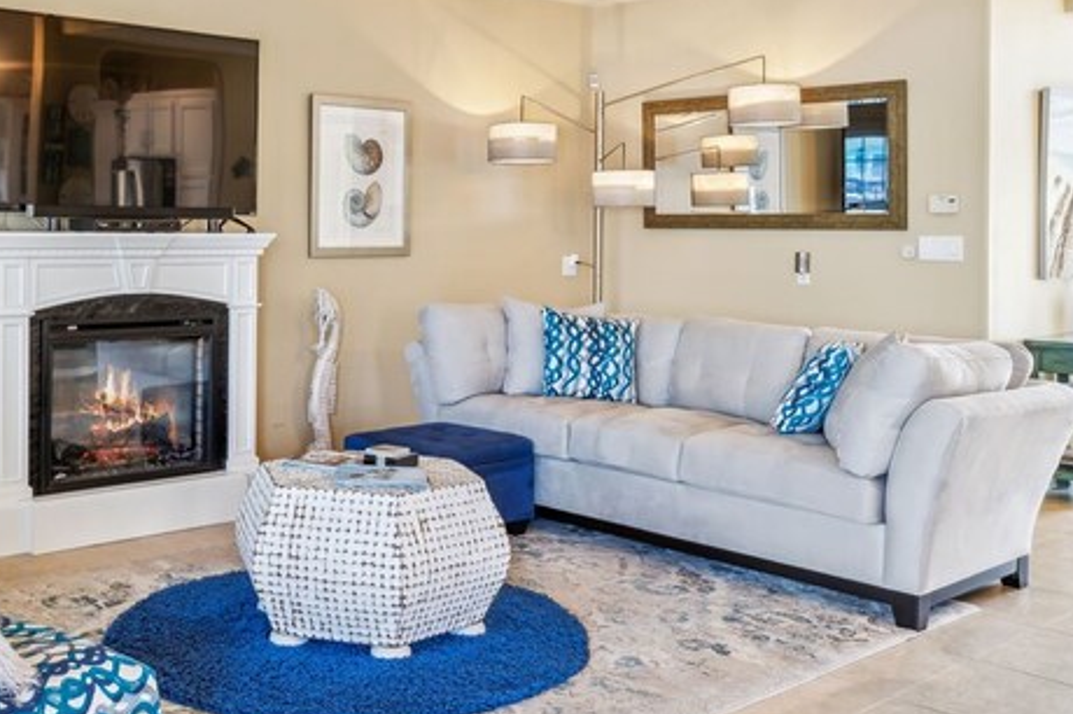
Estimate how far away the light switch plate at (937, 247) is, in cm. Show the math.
Edge pixels: (917, 248), (964, 248)
Real span ~ 22.4 cm
Apparent span = 964 - 917 = 47 px
Focal length ~ 1240 px
Depth = focal length * real span / apparent span = 1240 * 22.4 / 47 = 591.0 cm
